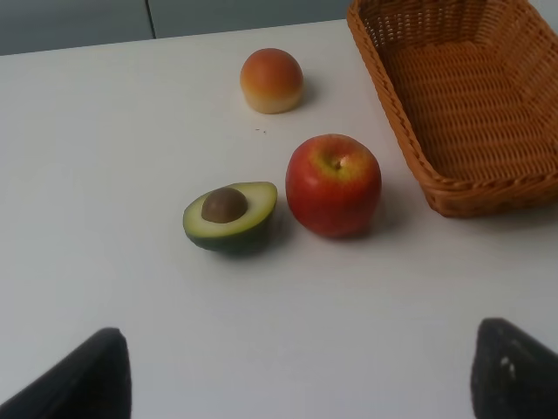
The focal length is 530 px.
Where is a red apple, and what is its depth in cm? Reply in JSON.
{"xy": [333, 183], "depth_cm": 42.1}
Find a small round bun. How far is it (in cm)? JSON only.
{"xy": [272, 78], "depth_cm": 54.3}
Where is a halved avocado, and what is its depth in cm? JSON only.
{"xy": [231, 216], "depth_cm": 43.6}
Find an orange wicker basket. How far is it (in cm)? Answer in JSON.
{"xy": [453, 87], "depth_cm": 57.5}
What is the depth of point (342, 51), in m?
0.64
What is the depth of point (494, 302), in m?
0.42
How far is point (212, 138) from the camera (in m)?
0.55
